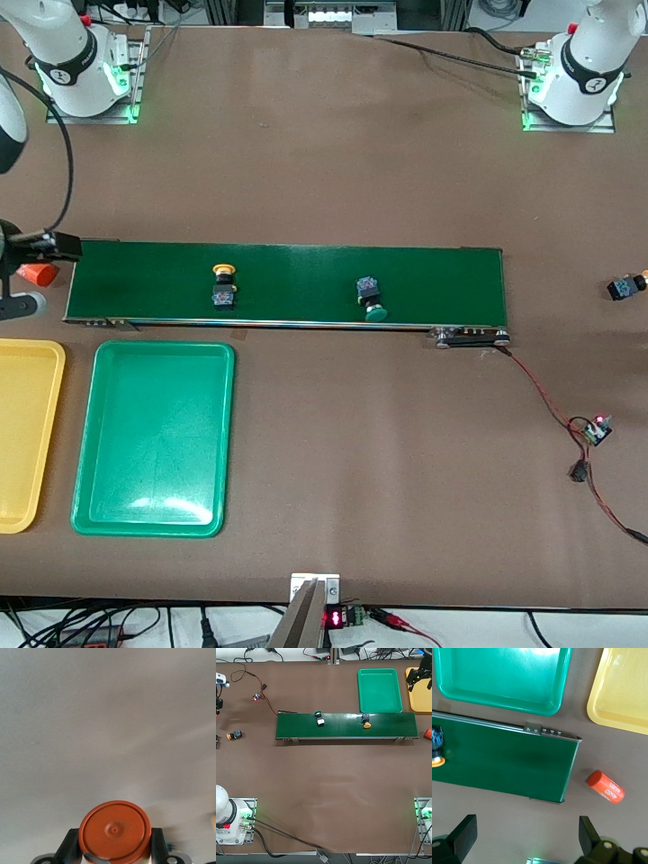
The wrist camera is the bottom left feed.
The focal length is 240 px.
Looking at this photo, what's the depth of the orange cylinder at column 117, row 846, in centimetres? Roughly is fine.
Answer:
14 cm.
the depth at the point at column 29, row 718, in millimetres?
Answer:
196 mm.
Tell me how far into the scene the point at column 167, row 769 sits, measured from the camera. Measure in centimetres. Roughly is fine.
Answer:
22 cm.
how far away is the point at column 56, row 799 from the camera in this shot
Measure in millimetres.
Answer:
256 mm.
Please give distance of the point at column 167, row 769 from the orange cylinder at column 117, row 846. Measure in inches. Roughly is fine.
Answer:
4 in.
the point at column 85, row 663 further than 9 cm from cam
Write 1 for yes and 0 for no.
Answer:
1
